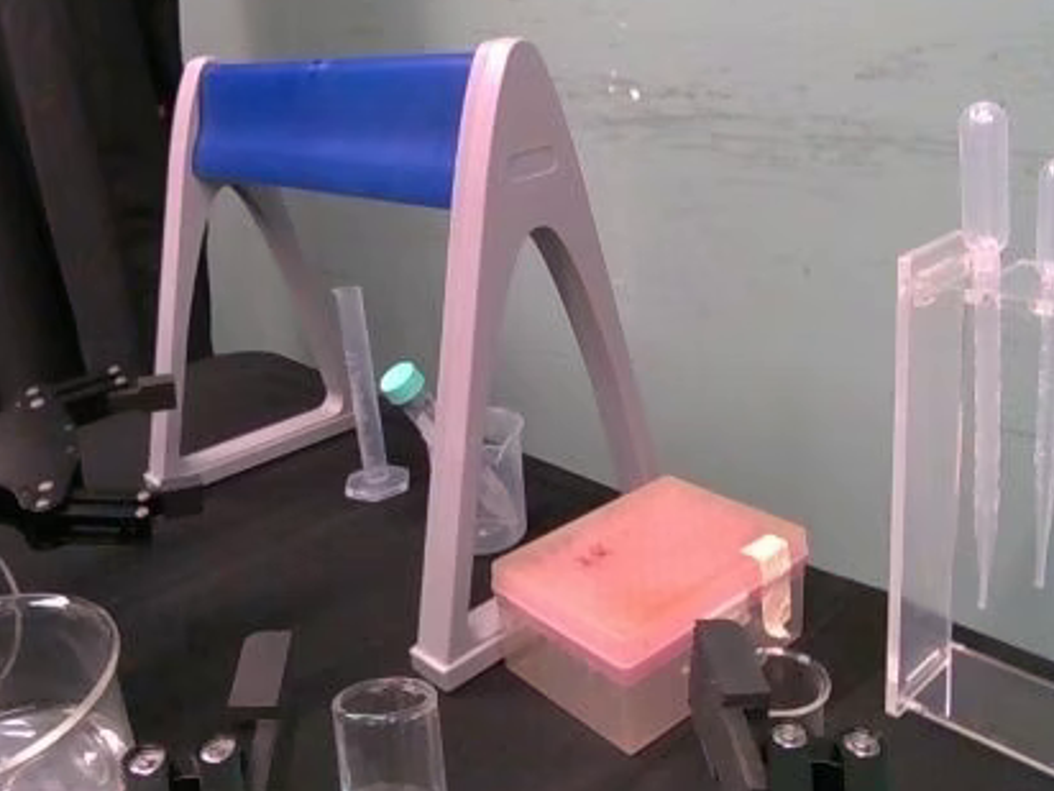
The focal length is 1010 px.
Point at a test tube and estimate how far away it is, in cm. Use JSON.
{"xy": [382, 479], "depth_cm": 64.2}
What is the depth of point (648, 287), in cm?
90.3
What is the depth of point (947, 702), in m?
0.40
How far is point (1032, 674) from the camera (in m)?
0.41
